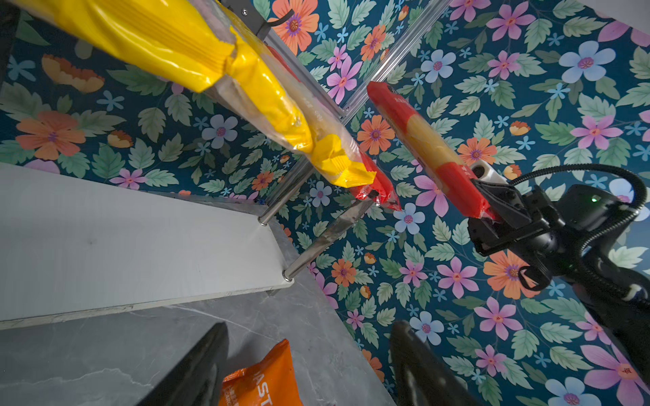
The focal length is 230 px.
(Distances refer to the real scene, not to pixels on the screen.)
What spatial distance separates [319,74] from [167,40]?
0.575 m

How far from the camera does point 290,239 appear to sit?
2.971 ft

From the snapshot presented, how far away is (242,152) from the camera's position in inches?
24.76

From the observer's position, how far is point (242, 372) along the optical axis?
1.181 feet

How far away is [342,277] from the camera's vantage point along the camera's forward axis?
0.813m

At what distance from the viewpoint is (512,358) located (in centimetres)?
58.3

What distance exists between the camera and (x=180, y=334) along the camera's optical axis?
36.7 centimetres

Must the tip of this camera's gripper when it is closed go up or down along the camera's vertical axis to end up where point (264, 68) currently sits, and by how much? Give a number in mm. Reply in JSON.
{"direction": "up", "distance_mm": 116}

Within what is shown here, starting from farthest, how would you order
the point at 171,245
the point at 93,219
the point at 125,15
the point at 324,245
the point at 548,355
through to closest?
the point at 548,355, the point at 324,245, the point at 171,245, the point at 93,219, the point at 125,15

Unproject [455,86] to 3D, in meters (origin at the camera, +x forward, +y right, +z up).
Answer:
(0.640, 0.400, 0.314)

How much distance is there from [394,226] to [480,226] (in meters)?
0.419

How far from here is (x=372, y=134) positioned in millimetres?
749

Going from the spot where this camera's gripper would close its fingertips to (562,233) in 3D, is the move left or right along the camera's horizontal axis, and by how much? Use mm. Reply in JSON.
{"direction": "right", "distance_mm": 348}

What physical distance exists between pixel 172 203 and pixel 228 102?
39.7 cm

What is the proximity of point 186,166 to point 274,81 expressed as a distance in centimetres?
51.1

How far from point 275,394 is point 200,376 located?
1.128 ft

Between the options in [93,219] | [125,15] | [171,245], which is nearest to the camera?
[125,15]

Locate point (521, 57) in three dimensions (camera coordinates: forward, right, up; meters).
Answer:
(0.575, 0.526, 0.351)

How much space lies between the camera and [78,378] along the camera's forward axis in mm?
260

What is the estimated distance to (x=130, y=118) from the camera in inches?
15.65

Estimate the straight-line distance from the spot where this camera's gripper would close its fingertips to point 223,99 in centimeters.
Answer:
11.6

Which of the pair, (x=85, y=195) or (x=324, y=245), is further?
(x=324, y=245)

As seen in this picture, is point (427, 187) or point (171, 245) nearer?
point (171, 245)

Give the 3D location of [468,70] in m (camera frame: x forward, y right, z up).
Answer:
(0.626, 0.427, 0.348)

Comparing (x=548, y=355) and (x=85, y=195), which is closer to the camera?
(x=85, y=195)

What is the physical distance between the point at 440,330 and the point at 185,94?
0.851 metres

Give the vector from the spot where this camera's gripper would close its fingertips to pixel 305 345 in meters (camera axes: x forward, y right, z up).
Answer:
(0.450, -0.021, -0.268)
